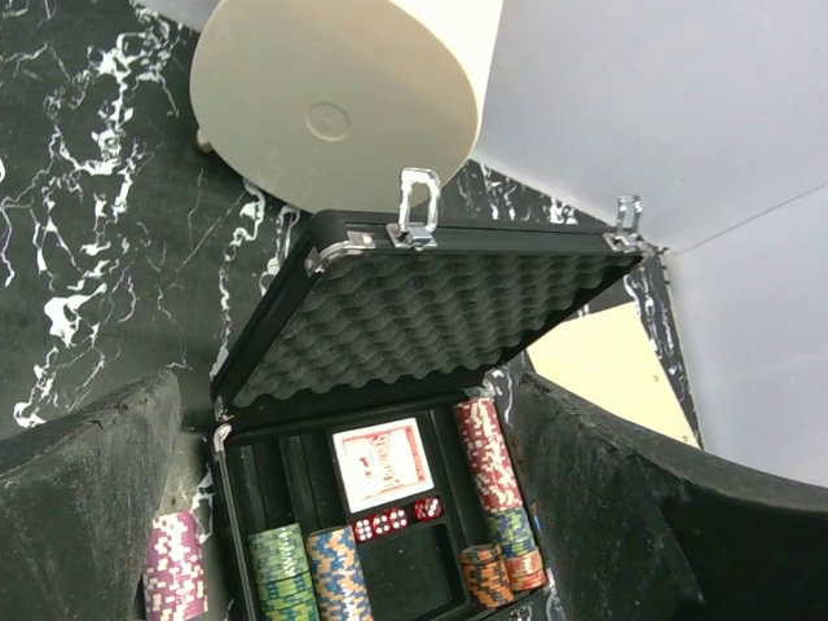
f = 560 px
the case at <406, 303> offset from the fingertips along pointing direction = 16 cm.
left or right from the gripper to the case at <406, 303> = Right.
